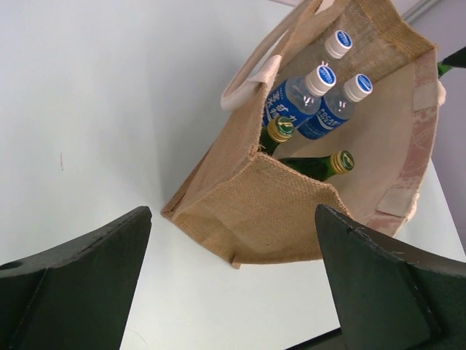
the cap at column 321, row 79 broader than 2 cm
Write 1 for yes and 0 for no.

1

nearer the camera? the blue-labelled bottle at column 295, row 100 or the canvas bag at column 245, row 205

the canvas bag

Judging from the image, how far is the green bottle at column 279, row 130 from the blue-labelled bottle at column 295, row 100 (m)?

0.07 m

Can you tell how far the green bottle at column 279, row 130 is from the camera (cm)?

31 cm

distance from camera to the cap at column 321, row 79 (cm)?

33 cm

